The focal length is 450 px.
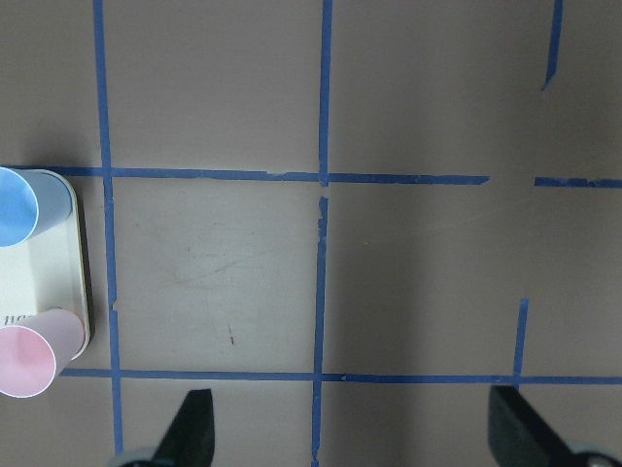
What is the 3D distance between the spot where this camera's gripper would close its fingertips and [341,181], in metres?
0.360

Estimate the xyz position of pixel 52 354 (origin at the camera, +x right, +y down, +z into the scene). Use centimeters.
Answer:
(-25.5, 11.7, 44.0)

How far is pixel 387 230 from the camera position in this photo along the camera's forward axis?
51.0 cm

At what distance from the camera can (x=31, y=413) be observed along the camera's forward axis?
21.30 inches

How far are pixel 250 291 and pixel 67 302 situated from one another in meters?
0.208

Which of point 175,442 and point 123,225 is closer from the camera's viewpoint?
point 175,442

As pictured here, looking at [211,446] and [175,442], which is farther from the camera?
[211,446]

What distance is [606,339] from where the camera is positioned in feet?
1.767

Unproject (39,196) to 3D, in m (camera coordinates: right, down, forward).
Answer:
(-0.257, -0.037, 0.421)

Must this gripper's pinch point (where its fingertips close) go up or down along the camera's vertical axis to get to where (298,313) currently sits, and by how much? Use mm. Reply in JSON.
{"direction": "down", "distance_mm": 34}

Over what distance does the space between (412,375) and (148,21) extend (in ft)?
1.614

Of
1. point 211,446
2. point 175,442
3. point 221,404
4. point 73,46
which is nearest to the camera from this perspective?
point 175,442

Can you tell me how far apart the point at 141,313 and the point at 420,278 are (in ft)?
1.067

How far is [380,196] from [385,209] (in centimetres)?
1.6

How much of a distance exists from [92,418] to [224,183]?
32.9cm

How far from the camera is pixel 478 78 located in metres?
0.484

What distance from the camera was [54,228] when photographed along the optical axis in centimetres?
49.8

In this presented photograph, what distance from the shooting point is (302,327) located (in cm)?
52.9

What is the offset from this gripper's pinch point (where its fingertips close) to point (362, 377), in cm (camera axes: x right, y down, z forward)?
(4.7, 11.2, 38.1)

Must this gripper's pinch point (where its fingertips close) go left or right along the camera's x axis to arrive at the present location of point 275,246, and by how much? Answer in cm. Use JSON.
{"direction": "left", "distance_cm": 5.6}

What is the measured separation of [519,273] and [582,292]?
0.080 meters

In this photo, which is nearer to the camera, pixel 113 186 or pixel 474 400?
pixel 113 186

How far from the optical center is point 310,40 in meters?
0.474

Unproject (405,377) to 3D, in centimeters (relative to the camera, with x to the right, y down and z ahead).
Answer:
(11.1, 17.2, 54.2)

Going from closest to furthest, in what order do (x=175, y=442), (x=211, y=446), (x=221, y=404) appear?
1. (x=175, y=442)
2. (x=211, y=446)
3. (x=221, y=404)

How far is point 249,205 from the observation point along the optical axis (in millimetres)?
503

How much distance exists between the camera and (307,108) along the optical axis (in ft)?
1.594
